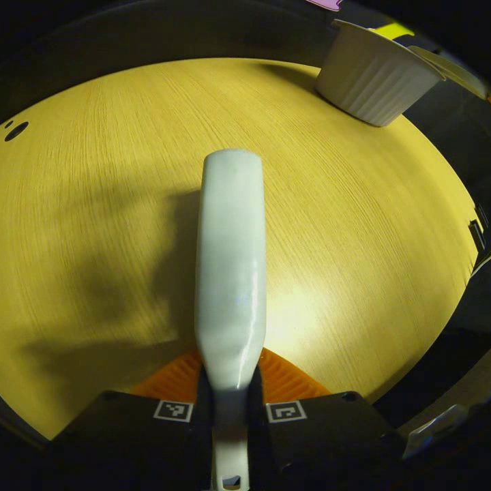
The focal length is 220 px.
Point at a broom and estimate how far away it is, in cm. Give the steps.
Position in the image: (230, 260)
Edge pixels: (195, 319), (266, 319)
Size in pixels = 266 - 195 = 71 px
Real size: about 3.4 cm
Depth = focal length * real size / size in pixels = 220 * 3.4 / 71 = 10.5 cm
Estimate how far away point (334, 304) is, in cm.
15.9
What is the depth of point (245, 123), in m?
0.20
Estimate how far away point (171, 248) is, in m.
0.16
